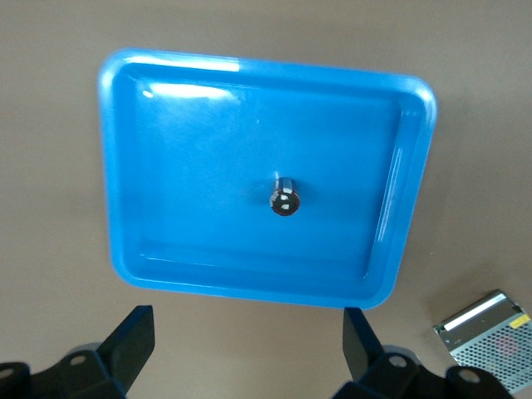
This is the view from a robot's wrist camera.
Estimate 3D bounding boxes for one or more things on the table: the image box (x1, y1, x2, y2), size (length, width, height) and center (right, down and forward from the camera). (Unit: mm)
blue plastic tray: [99, 49, 436, 308], [331, 259, 37], [-8, -10, 354] mm

